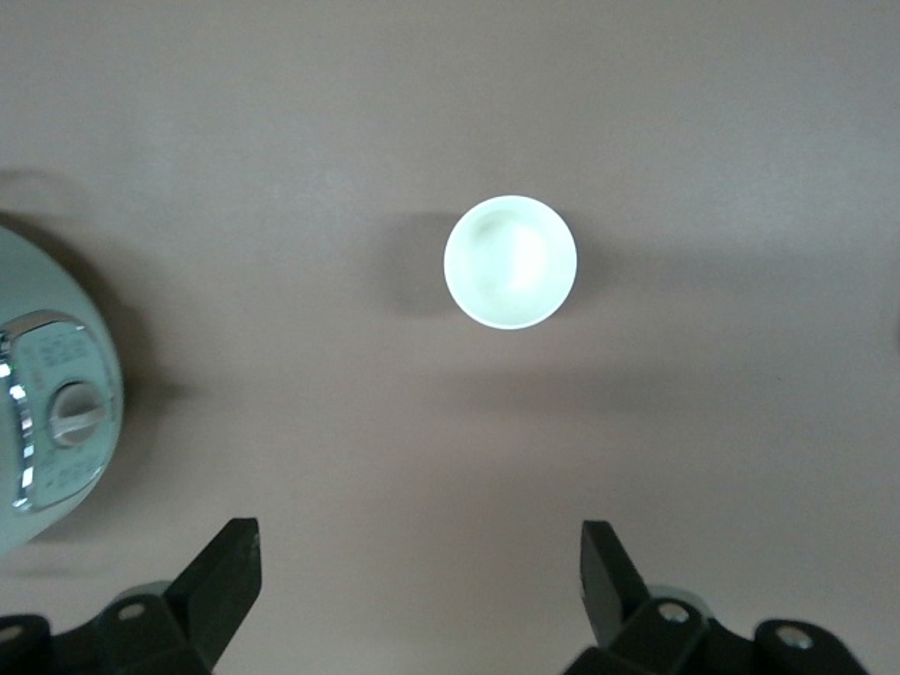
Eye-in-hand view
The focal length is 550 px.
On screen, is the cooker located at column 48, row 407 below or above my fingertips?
The cooker located at column 48, row 407 appears above the fingertips in the photo.
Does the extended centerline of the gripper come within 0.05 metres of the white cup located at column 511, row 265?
Nope.
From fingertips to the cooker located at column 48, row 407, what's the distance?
My estimate: 0.271 metres.
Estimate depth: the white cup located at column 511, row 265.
I'd estimate 0.394 metres.
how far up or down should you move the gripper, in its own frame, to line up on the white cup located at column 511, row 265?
You'd move 0.098 metres up.
